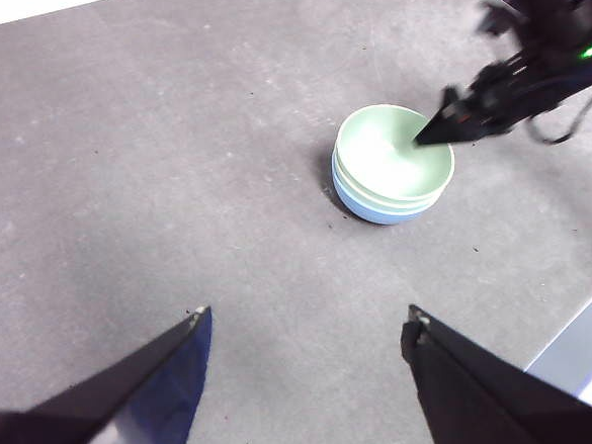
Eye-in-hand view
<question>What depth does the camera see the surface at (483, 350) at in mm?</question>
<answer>100</answer>
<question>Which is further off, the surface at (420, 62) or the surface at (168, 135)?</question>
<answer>surface at (420, 62)</answer>
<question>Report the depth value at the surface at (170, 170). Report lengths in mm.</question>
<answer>581</answer>
